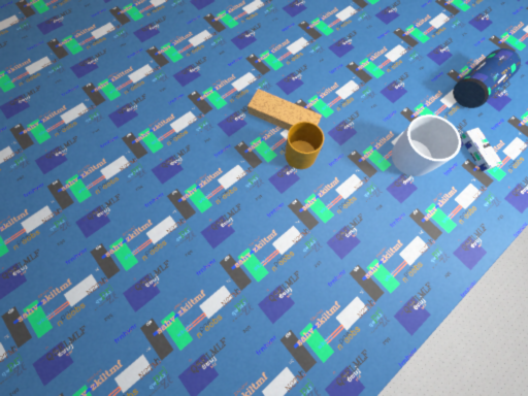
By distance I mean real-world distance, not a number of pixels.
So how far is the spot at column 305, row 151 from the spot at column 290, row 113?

~7.9 centimeters.

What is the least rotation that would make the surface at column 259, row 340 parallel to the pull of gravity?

~90°.

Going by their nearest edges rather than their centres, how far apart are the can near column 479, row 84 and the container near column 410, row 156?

~12.6 centimeters.

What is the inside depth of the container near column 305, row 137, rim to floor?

~6.2 centimeters.

